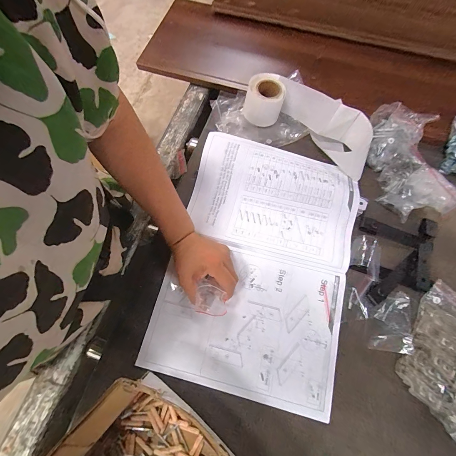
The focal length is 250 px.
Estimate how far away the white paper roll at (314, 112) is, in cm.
46.2
